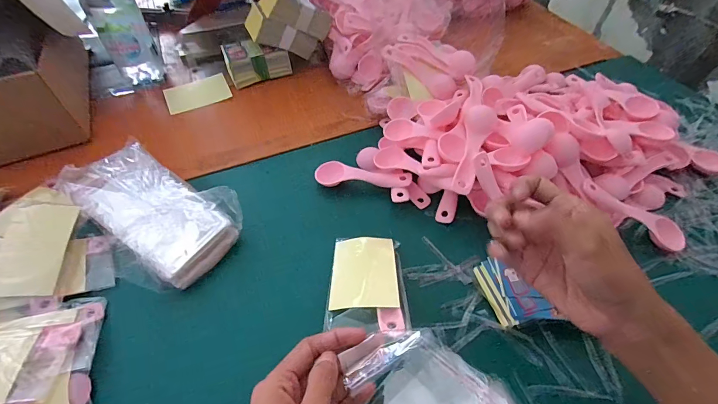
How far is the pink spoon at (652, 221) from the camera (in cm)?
36.8
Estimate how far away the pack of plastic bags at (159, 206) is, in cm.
38.4
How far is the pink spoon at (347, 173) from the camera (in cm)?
41.6
